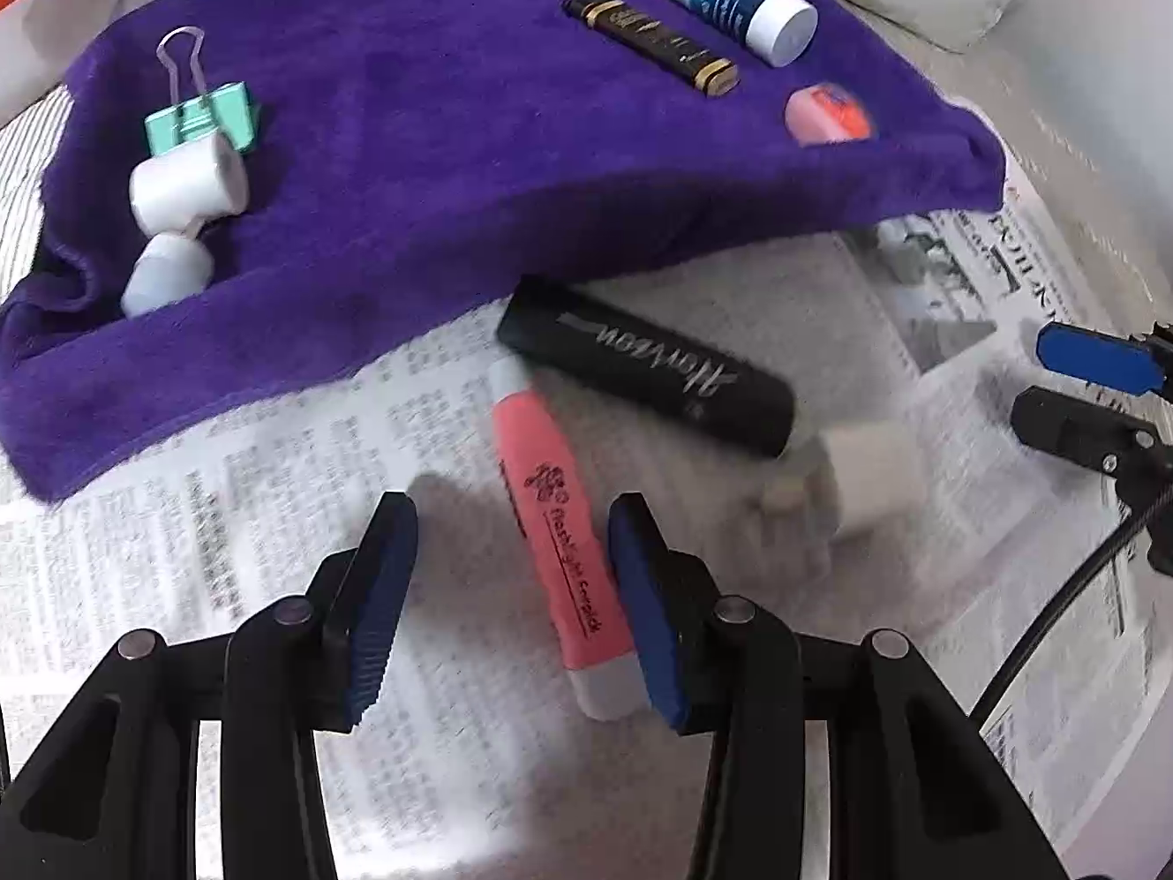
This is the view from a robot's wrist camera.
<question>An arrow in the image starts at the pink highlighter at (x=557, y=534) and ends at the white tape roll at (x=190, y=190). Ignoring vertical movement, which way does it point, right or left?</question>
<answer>Left.</answer>
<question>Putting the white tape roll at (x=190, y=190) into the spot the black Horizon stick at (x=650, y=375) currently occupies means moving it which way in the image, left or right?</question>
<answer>Right.</answer>
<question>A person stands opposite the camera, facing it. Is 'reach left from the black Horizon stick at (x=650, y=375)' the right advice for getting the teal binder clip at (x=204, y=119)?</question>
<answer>No.</answer>
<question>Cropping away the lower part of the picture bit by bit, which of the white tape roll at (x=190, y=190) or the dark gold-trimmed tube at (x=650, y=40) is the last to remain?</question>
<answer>The dark gold-trimmed tube.</answer>
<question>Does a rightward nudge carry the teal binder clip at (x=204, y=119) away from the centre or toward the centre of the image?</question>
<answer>Toward the centre.</answer>
